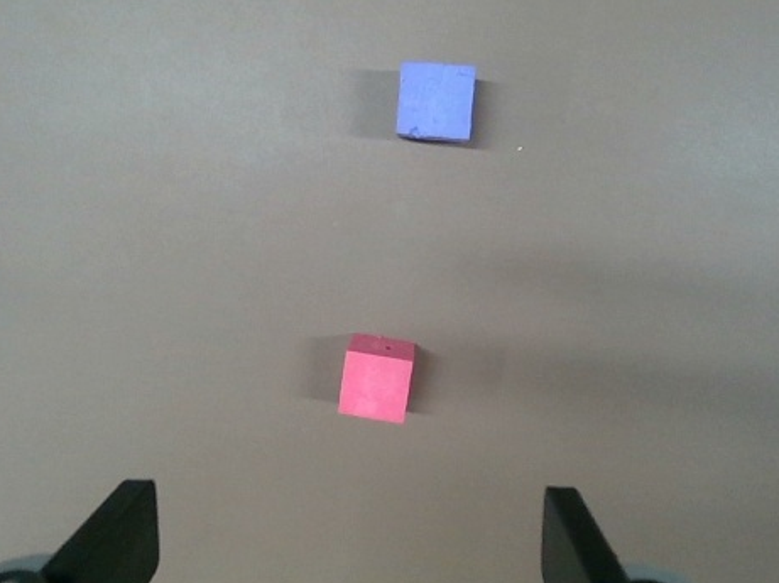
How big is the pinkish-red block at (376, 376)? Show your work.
Real size ≈ 7.7 cm
Endpoints: (370, 418), (383, 337)
Apparent size = √((383 - 370)² + (418 - 337)²) = 82 px
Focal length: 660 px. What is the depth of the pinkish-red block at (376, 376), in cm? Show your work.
Depth = focal length × real size / apparent size = 660 × 7.7 / 82 = 62.0 cm
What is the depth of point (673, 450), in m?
0.637
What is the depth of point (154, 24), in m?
0.593
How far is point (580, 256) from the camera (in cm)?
61.1
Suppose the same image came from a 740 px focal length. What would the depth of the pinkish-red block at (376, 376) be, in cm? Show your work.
Depth = focal length × real size / apparent size = 740 × 7.7 / 82 = 69.5 cm
